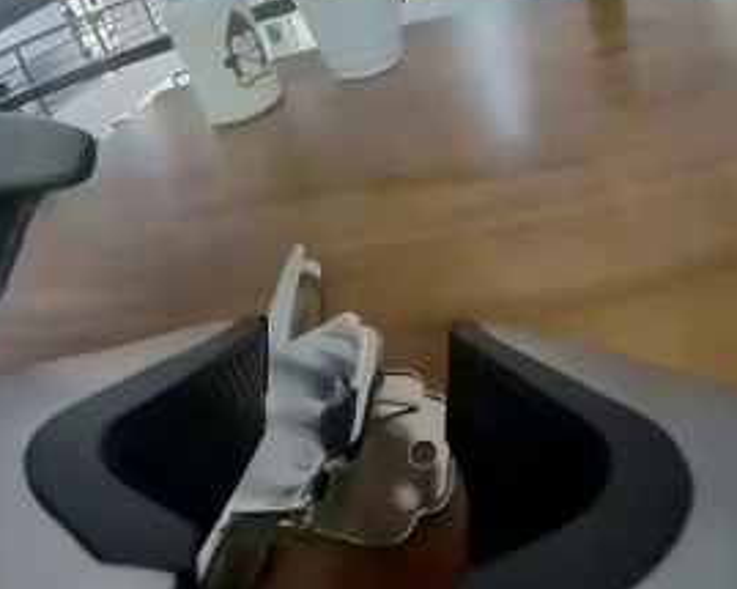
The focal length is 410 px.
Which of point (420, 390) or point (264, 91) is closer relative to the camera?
point (420, 390)

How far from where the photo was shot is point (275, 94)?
358mm

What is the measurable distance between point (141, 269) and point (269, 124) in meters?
0.173

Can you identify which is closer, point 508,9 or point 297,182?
point 297,182

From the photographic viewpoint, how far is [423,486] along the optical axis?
12.9 cm

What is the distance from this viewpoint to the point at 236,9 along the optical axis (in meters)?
0.286

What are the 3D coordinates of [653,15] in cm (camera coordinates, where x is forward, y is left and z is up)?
(27.9, -27.4, 23.1)

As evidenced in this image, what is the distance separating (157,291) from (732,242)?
27.6cm

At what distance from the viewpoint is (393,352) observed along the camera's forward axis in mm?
166

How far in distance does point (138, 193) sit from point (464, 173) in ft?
0.867

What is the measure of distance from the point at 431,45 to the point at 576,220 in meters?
0.291

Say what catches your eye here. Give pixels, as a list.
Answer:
- metal clip (324, 434)

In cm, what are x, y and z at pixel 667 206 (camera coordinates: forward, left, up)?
(16.3, -13.3, 2.9)

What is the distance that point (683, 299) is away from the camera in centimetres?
13.8

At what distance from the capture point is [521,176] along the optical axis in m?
0.206

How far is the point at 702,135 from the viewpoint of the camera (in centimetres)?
17.8

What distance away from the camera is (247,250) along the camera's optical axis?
228 mm

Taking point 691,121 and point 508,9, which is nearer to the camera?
point 691,121
